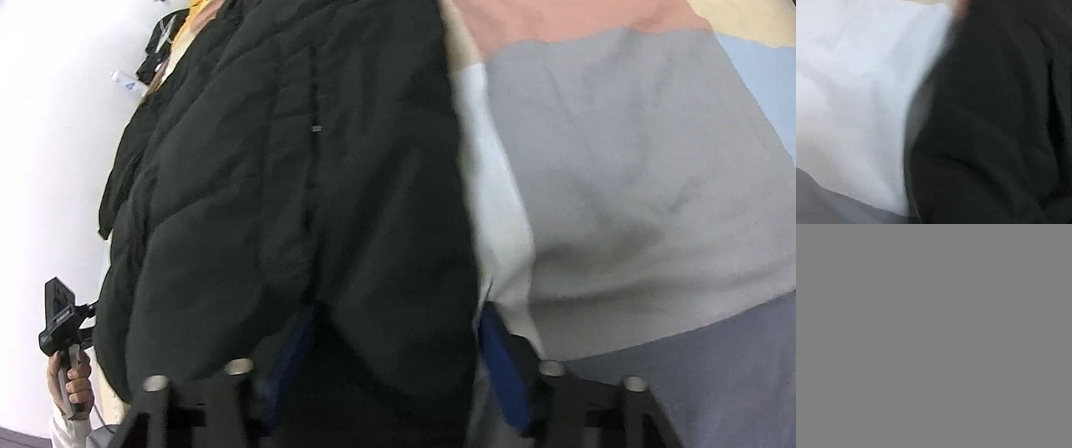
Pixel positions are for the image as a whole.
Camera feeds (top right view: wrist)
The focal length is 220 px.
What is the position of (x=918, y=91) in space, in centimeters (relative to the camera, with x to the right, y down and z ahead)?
(-1.0, -1.3, 13.1)

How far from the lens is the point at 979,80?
5.10 inches

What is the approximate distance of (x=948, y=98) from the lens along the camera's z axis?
0.127 meters

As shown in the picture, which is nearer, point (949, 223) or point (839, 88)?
point (949, 223)

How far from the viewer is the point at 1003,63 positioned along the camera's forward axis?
0.133m

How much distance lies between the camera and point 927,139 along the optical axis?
0.116 metres

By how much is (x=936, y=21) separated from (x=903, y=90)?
70 millimetres

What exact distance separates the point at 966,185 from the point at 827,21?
138 millimetres

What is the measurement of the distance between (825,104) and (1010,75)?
0.108m

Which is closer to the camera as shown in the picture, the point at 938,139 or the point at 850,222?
the point at 850,222

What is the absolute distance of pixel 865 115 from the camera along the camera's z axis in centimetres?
11.4

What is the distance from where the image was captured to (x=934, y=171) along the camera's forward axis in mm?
105

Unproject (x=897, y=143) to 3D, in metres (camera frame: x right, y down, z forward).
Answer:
(-0.019, 0.016, 0.114)

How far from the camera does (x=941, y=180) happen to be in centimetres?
10.1

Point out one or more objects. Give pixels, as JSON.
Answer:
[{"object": "black jacket", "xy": [1039, 110]}]

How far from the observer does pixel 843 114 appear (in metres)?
0.110
